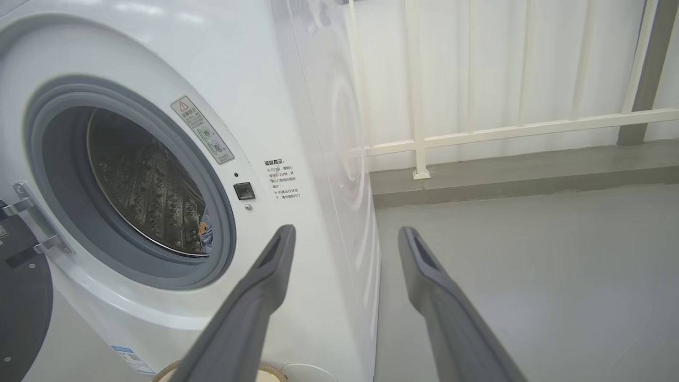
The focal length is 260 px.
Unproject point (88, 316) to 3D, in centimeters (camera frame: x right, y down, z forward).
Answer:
(-49.9, 25.6, 49.6)

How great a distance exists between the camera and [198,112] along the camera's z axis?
10.81 inches

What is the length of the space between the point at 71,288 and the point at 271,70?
57.2 cm

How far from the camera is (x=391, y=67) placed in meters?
0.93

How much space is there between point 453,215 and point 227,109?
85.9 centimetres

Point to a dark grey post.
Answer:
[645, 69]

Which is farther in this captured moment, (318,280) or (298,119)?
(318,280)

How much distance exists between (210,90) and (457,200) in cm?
94.4

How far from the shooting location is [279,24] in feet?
0.72

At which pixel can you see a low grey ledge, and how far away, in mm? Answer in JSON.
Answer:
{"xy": [531, 173], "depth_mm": 937}

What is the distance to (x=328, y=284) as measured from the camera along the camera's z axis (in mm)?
331

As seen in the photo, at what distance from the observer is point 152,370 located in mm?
558

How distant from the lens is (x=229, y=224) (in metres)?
0.34

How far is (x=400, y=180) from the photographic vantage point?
107.0cm

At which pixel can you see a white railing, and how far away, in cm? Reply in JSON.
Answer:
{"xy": [504, 133], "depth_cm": 93.1}

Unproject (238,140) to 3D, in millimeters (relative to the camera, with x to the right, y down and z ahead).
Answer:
(-100, -49, 263)

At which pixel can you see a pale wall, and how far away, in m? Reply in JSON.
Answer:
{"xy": [572, 59], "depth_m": 0.838}

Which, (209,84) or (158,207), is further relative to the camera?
(158,207)

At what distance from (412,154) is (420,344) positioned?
72.8cm

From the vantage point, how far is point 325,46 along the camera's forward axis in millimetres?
352

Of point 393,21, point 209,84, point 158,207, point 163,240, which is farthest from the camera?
point 393,21
